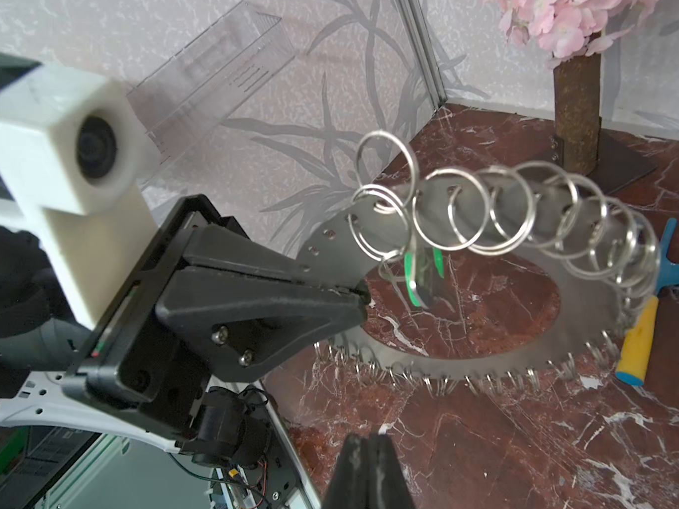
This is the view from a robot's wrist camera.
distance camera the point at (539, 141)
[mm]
594 millimeters
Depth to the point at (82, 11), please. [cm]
49.5 centimeters
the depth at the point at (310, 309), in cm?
14.2 centimeters
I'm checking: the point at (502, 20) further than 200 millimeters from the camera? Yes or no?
yes
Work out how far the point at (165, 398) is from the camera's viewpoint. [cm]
14.5 centimeters
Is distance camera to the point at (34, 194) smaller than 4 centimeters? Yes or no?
no
